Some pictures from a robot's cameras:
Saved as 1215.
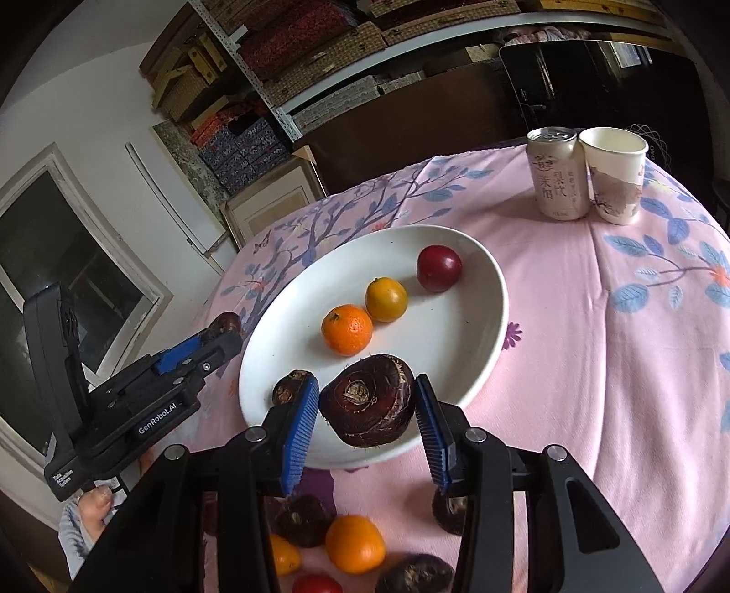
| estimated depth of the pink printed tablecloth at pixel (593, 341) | 14.9cm |
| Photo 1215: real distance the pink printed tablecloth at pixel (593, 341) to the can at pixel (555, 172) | 16.0cm |
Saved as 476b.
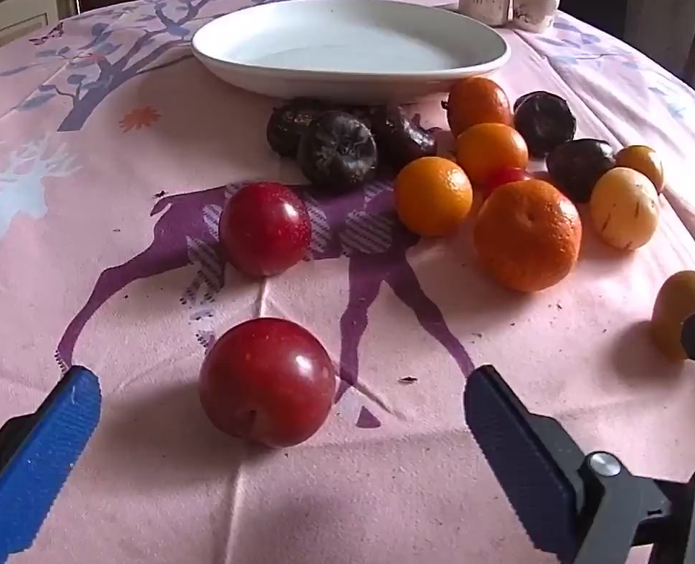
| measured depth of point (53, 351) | 15.0cm |
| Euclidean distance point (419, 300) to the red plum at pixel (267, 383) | 8.3cm |
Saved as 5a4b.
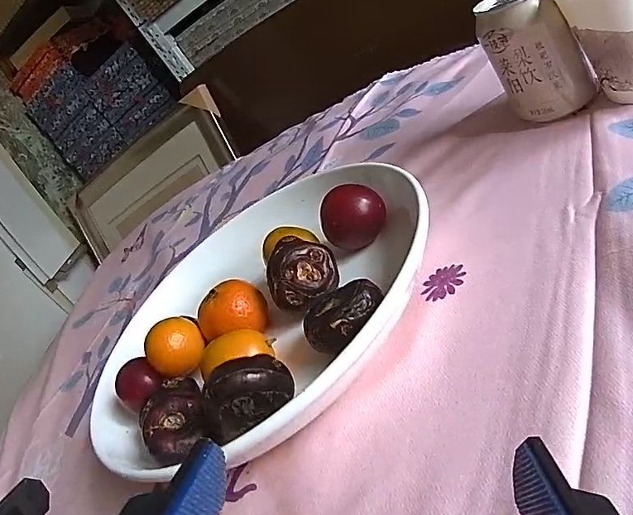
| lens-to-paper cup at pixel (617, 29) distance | 24.0cm |
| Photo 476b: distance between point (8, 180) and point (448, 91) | 29.4cm |
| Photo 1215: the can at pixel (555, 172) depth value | 19.7cm |
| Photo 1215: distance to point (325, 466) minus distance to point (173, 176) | -95.9cm |
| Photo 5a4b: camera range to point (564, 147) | 28.3cm |
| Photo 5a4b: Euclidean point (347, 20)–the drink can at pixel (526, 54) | 90.9cm |
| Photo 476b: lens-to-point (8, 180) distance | 22.4cm |
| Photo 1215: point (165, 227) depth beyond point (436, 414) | 102.9cm |
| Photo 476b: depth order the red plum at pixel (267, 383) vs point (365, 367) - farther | point (365, 367) |
